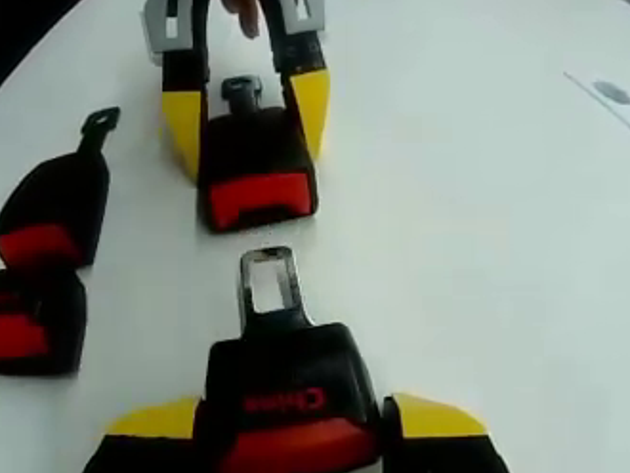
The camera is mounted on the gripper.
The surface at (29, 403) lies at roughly 118 millimeters from the camera.
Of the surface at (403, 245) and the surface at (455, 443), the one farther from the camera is the surface at (403, 245).
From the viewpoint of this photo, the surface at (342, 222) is 179 millimeters away.
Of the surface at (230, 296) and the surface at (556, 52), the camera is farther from the surface at (556, 52).
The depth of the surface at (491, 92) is 261 millimeters.
